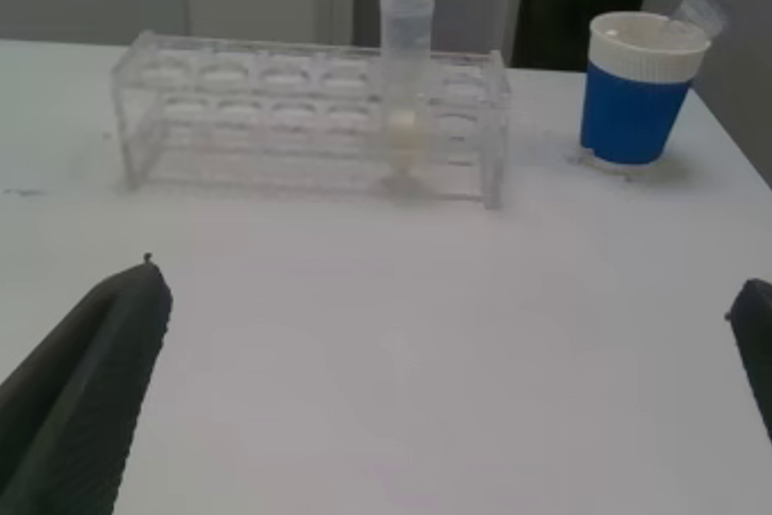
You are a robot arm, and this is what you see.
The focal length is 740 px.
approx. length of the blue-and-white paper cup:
4.0 in
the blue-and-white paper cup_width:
2.5 in
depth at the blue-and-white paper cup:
18.1 in
